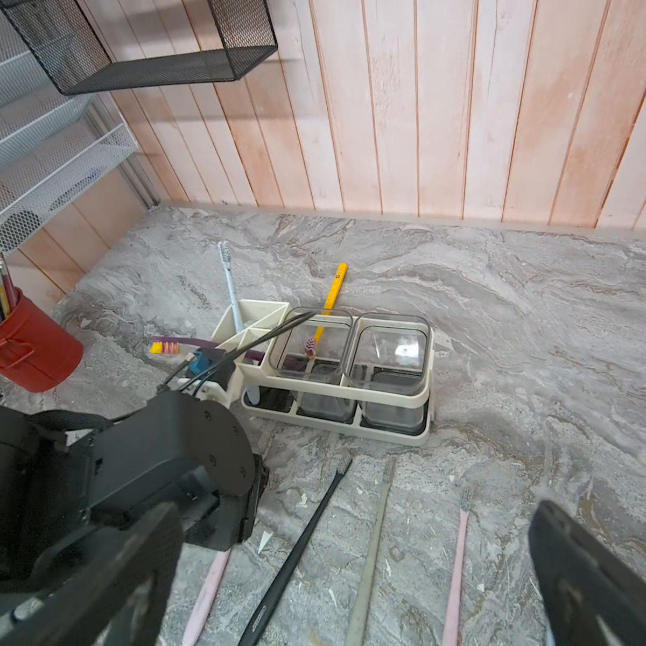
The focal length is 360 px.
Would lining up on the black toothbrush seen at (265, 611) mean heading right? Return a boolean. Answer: false
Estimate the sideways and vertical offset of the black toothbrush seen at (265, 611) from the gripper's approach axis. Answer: 8.4 cm left; 27.8 cm down
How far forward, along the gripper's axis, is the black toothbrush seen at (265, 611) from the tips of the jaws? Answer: 11.8 cm
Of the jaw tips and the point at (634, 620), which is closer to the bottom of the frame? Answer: the point at (634, 620)
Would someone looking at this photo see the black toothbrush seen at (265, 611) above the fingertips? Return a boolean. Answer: false
